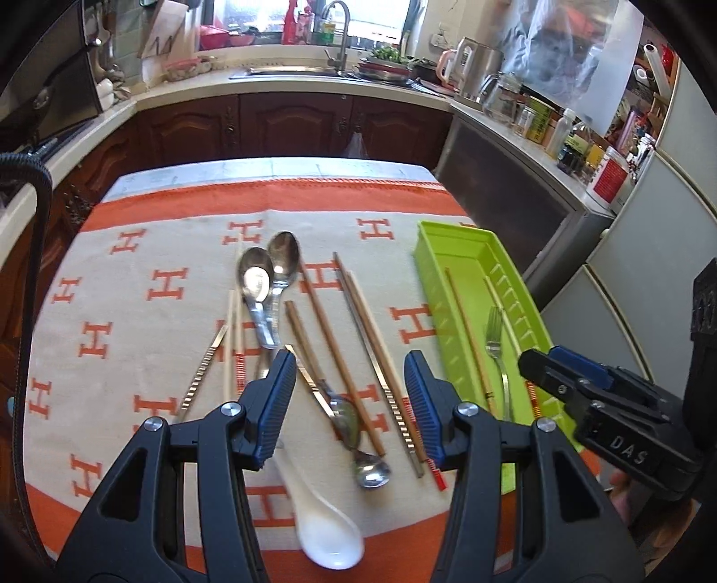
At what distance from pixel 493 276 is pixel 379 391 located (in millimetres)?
220

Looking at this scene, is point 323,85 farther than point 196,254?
Yes

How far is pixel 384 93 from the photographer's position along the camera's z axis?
744 millimetres

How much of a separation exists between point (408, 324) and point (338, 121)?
0.781 metres

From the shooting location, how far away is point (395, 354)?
250 mm

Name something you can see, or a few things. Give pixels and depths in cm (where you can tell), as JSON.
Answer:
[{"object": "white ceramic spoon", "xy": [326, 533]}, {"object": "small metal spoon", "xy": [353, 430], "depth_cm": 19.1}, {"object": "orange-and-cream cloth", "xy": [134, 314], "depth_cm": 22.2}]

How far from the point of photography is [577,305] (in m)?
0.482

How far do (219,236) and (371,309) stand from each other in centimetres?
20.7

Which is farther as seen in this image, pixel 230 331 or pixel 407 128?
pixel 407 128

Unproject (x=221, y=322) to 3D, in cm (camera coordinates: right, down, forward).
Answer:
(-12.4, 3.9, 24.0)

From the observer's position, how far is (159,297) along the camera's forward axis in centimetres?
24.2

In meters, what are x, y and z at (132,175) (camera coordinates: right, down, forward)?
(-0.445, -0.215, 0.396)

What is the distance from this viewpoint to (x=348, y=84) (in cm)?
69.9

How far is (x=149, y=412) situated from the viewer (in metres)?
0.166

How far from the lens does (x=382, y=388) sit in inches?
8.83

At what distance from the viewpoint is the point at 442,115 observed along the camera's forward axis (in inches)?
32.99

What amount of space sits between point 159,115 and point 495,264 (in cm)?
96.4

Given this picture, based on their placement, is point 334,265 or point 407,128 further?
point 407,128
